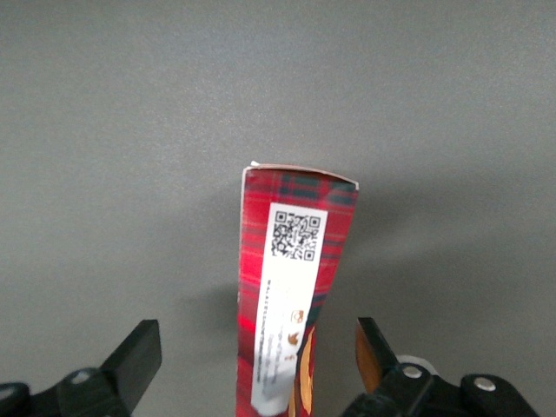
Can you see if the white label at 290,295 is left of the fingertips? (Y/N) N
